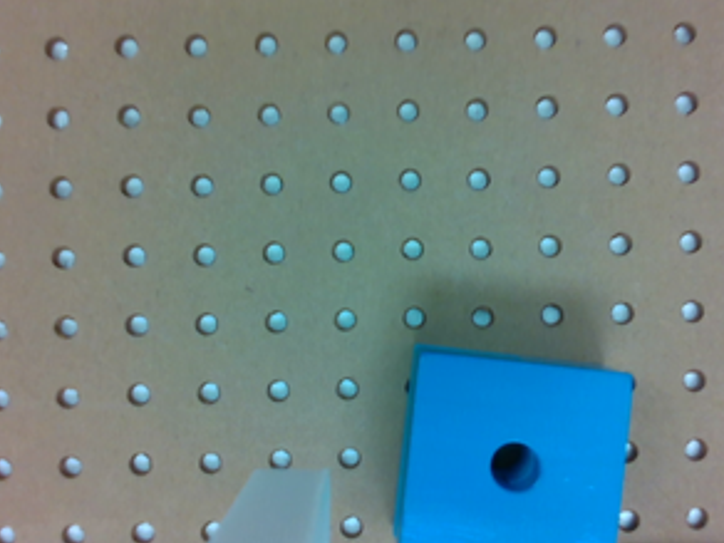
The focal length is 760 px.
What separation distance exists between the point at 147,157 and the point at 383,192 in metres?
0.09

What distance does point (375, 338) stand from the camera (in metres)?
0.28

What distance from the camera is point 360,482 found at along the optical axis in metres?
0.28

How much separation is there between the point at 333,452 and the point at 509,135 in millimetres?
133

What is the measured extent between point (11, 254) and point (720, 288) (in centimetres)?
25.8

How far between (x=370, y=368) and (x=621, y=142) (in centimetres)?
12.3

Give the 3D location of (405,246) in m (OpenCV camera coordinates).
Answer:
(0.016, -0.009, 0.280)

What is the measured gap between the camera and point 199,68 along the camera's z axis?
0.911 ft

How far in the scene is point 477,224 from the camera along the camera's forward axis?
0.912 feet

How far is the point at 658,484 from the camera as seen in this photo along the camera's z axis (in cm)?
27.9

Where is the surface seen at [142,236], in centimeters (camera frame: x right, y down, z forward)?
(-8.0, -1.3, 27.8)

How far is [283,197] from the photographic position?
0.28 m

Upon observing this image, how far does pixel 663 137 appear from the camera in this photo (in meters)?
0.28

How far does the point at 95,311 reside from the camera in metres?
0.28

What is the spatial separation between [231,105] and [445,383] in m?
0.13

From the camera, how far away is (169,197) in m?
0.28

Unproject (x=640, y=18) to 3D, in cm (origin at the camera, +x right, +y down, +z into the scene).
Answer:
(10.1, -9.2, 27.9)

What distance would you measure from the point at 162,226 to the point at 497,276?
0.12m
